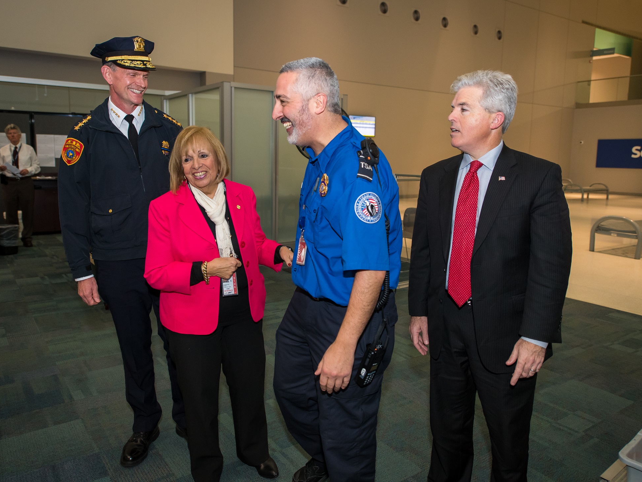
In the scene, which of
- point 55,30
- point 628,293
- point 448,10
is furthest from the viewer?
point 448,10

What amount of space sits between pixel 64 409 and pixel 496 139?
8.51 ft

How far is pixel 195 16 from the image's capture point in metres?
7.21

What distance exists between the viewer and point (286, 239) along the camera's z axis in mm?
6866

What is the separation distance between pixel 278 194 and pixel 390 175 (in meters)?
5.11

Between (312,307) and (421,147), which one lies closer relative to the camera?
(312,307)

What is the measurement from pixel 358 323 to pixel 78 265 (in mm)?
1281

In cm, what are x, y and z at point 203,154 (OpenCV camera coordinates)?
(-44, -32, 182)

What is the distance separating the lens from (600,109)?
696 inches

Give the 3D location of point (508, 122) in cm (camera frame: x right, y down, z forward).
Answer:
(62, -39, 160)

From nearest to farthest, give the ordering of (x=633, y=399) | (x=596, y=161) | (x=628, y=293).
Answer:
1. (x=633, y=399)
2. (x=628, y=293)
3. (x=596, y=161)

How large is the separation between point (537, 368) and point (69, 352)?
10.4ft

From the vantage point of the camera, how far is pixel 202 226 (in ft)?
5.93

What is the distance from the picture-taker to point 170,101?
289 inches

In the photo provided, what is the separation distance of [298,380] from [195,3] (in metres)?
6.93

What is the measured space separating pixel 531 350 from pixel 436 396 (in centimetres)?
42

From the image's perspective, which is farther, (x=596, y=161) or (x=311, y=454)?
(x=596, y=161)

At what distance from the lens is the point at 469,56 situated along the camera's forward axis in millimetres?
14245

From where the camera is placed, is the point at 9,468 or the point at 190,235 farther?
the point at 9,468

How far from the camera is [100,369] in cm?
320

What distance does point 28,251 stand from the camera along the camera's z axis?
6.94 m

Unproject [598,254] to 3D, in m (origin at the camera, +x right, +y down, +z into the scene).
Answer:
(4.11, 0.20, 7.24)

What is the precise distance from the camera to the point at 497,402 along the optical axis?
1595 mm
